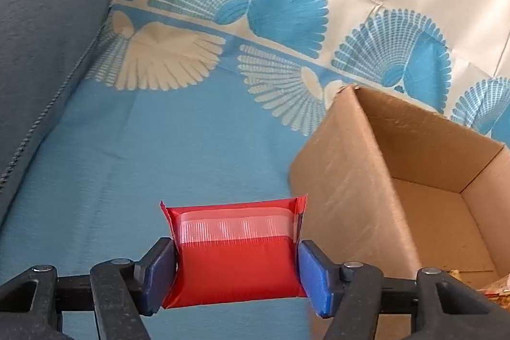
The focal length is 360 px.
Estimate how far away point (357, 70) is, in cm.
56.9
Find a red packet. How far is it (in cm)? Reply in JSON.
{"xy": [235, 263], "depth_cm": 14.2}
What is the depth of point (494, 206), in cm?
39.3
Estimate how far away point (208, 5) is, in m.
0.484
